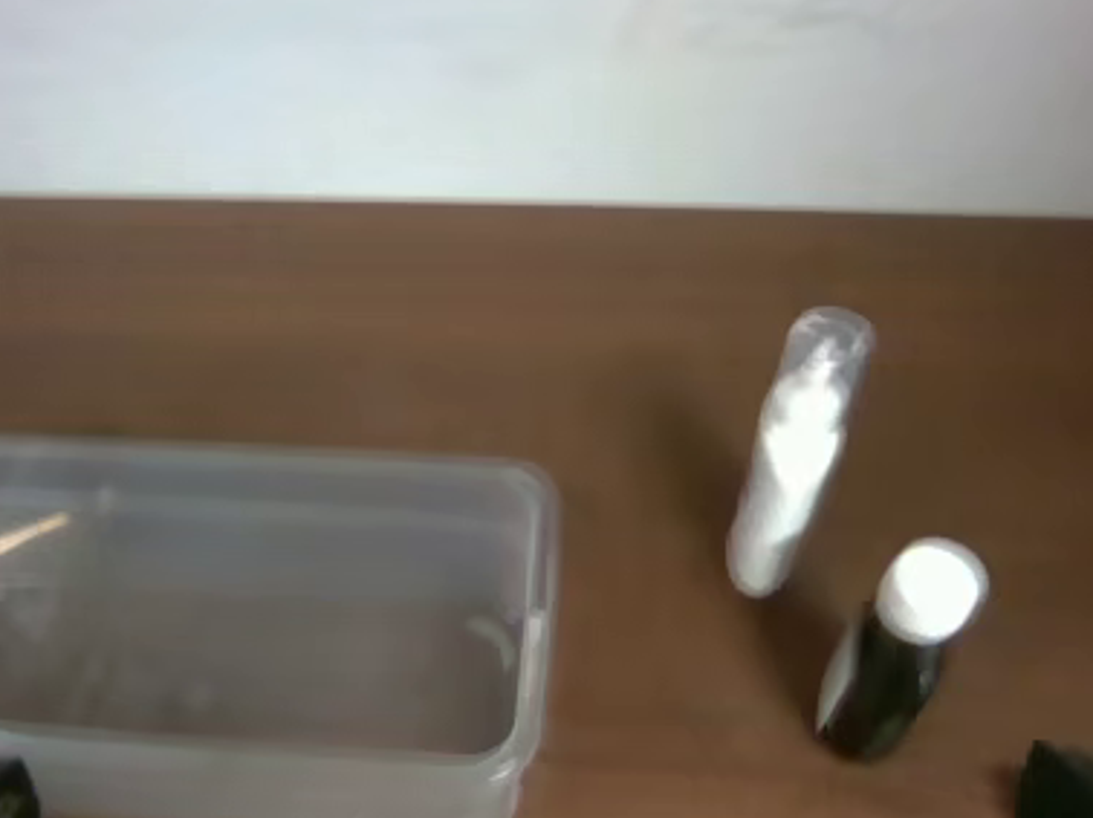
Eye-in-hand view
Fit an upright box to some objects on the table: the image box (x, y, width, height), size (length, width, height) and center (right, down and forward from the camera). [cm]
- clear plastic bottle: [729, 306, 144, 292]; [5.2, 3.2, 13.9]; [10.6, 2.9, 41.9] cm

